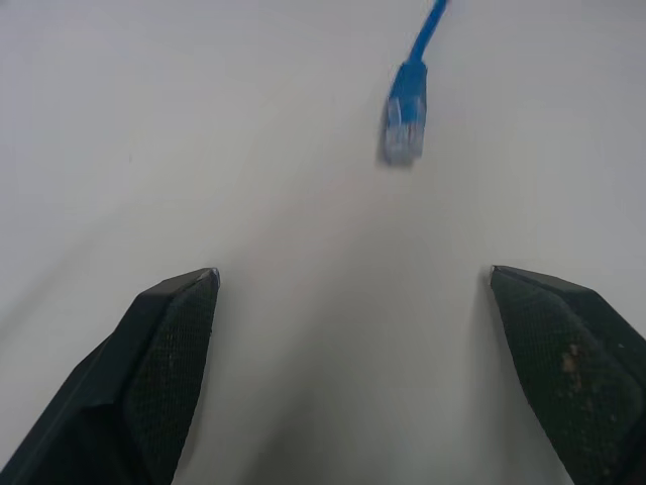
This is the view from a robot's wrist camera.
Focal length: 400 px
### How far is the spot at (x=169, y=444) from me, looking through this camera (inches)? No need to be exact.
3 inches, roughly.

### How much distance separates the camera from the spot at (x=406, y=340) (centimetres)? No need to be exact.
Maybe 10 centimetres.

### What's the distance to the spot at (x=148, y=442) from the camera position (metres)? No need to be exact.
The spot at (x=148, y=442) sits about 0.06 metres away.

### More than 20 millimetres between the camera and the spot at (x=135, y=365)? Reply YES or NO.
YES.

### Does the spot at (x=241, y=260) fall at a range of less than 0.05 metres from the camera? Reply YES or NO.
NO.

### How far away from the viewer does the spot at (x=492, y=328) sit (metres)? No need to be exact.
The spot at (x=492, y=328) sits about 0.10 metres away.

